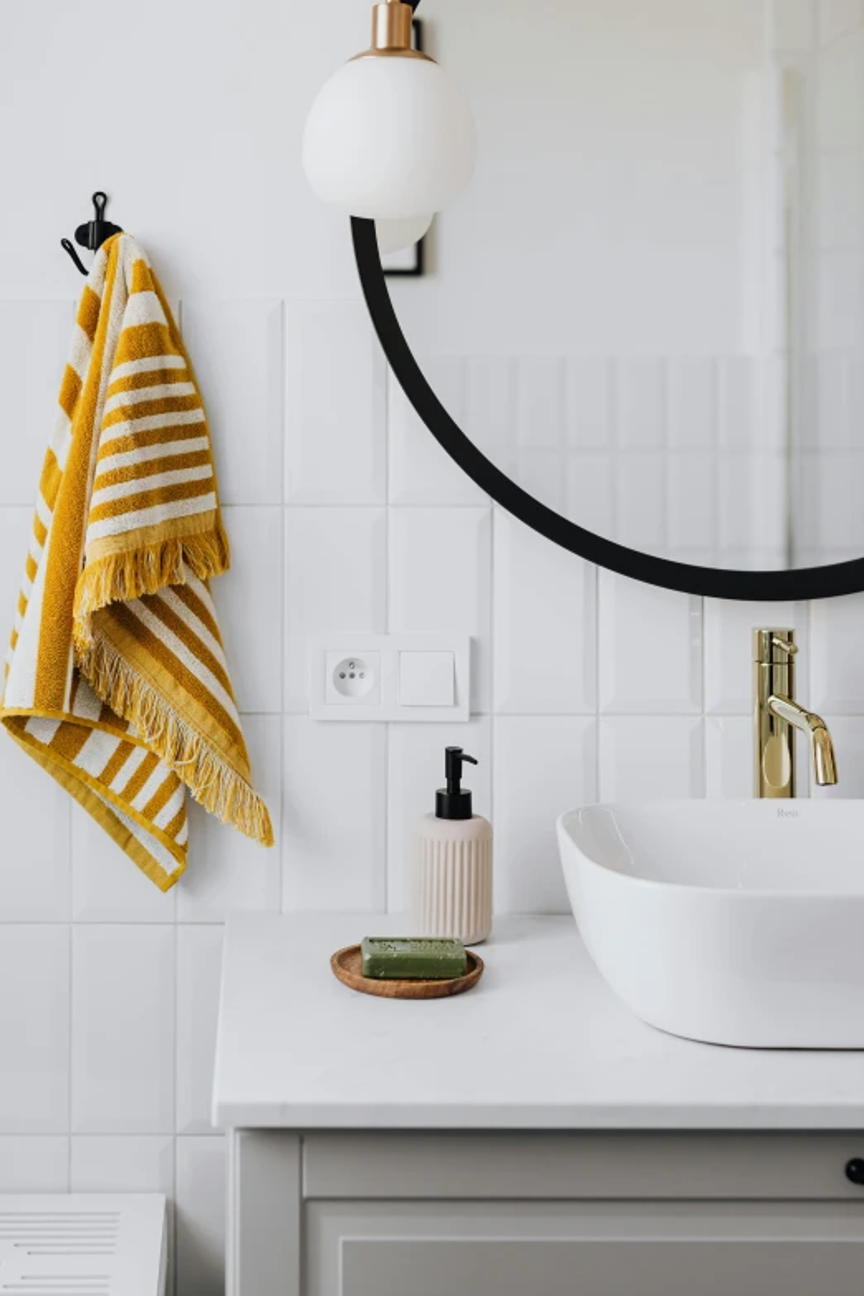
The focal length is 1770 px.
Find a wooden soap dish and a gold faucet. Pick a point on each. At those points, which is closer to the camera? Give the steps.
Wooden soap dish: pixel (401, 988), depth: about 148.3 cm
Gold faucet: pixel (783, 719), depth: about 167.8 cm
Compare the depths: 148.3 < 167.8
Closer: wooden soap dish
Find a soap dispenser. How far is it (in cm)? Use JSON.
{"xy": [452, 864], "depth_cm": 158.9}
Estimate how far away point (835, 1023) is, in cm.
136.8
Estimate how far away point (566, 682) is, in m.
1.763
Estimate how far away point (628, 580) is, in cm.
176.0
